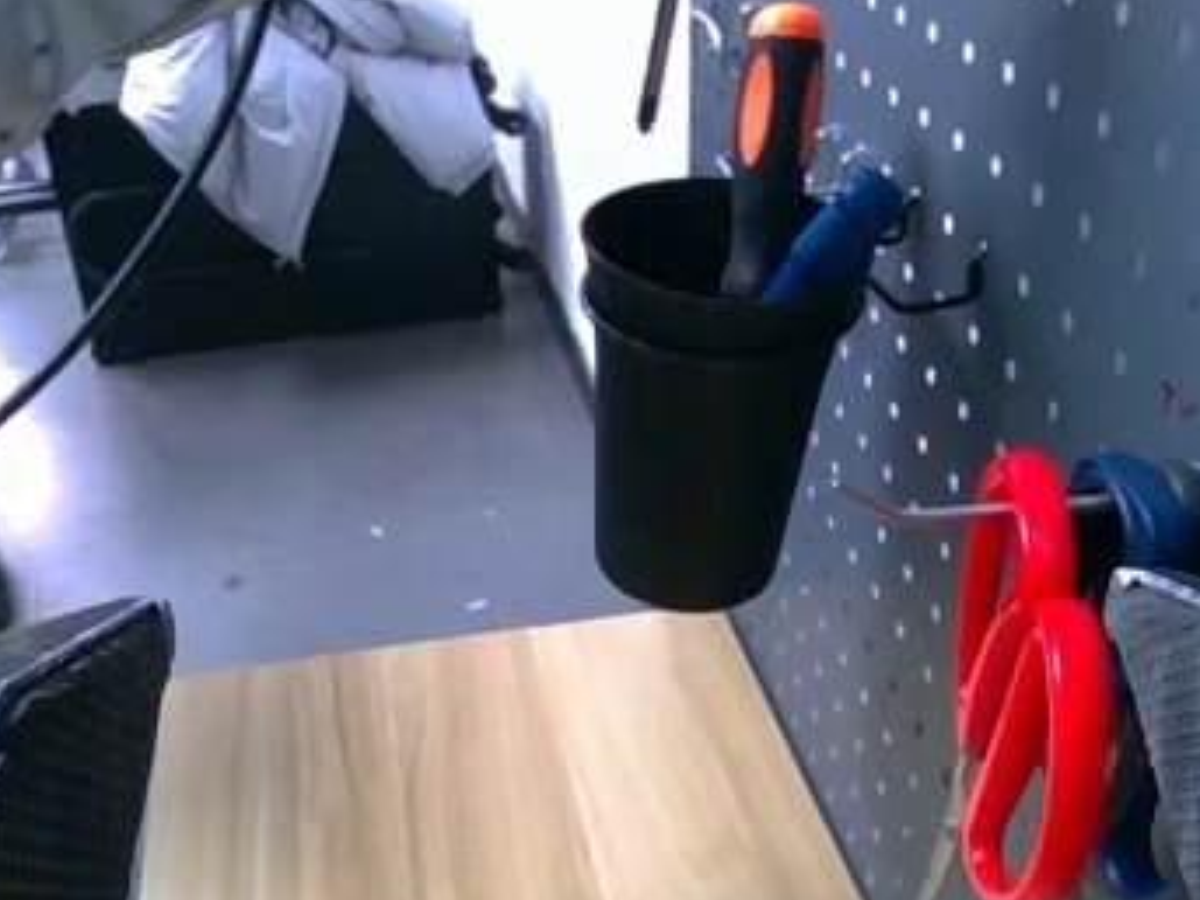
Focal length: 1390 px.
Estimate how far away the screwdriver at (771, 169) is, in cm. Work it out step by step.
True span: about 7.7 cm
Endpoints: (754, 296), (795, 5)
Apparent span = sqrt((795 - 754)^2 + (296 - 5)^2) = 294 px
Depth = focal length * true span / apparent span = 1390 * 7.7 / 294 = 36.4 cm
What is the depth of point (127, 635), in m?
0.10
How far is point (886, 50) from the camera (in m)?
0.41
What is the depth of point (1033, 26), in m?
0.33
